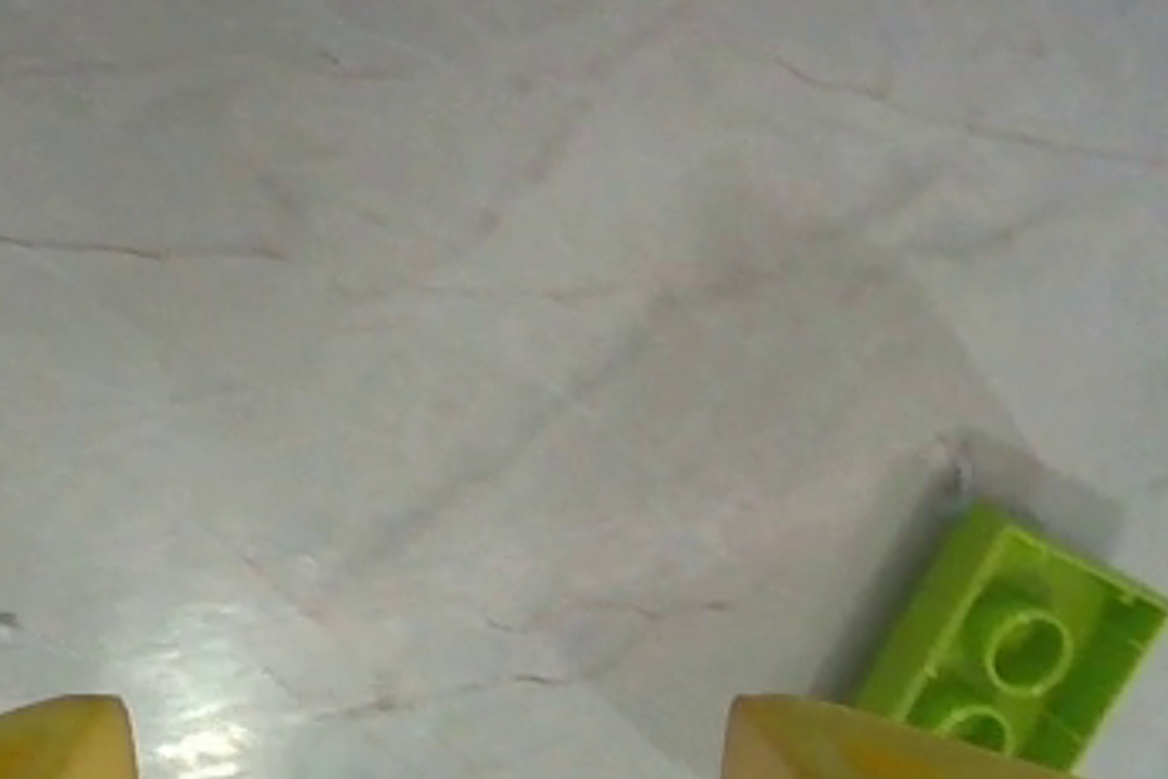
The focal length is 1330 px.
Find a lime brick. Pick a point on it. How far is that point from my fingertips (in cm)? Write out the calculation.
Where the fingertips would meet: pixel (428, 768), depth ≈ 9.3 cm
Lime brick: pixel (1013, 641), depth ≈ 19.3 cm
Ahead = object depth − fingertip depth = 19.3 − 9.3 = 10.0 cm
Right of the fingertips ≈ 8.6 cm
Down from the fingertips ≈ 2.0 cm
Distance = √(ahead² + right² + down²) = √(10.0² + 8.6² + 2.0²) = 13.3 cm
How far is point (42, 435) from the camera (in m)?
0.17
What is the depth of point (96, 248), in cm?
17.0
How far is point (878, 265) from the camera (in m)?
0.18
